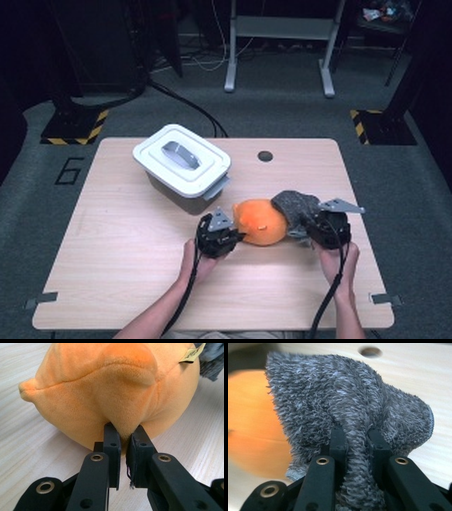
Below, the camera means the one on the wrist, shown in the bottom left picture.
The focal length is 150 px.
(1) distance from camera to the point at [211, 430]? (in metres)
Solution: The depth is 0.186 m.
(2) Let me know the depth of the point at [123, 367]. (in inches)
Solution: Approximately 3.2 in.
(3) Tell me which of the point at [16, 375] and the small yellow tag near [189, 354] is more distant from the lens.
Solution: The point at [16, 375] is the more distant one.
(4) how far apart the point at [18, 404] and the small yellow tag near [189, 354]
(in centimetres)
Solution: Looks like 18.4 cm.
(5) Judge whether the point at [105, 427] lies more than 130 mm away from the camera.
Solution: No.
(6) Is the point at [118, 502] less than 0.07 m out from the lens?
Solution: No.
